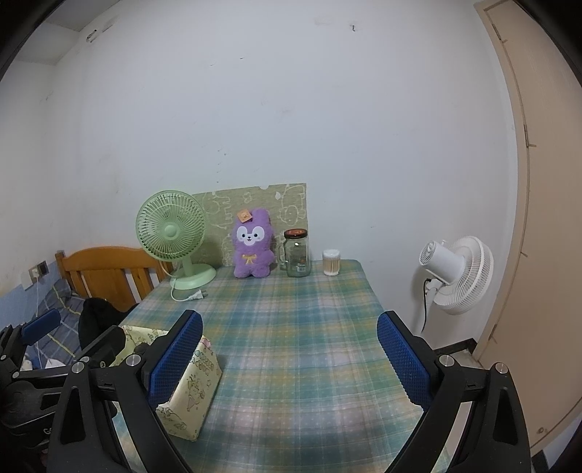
Give the range difference of the white fan at (454, 273) relative to the box at (192, 392). Roughly is fine.
About 36 cm.
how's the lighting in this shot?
bright and fairly even
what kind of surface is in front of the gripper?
table with a plaid cloth
Give the depth of pixel (460, 252) relative to the camera. Roughly is fine.
About 63 cm.
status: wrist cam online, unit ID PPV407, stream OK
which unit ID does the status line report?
The status line reports unit ID PPV407.
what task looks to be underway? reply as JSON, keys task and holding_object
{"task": "unclear, gripper open over a table", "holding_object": false}
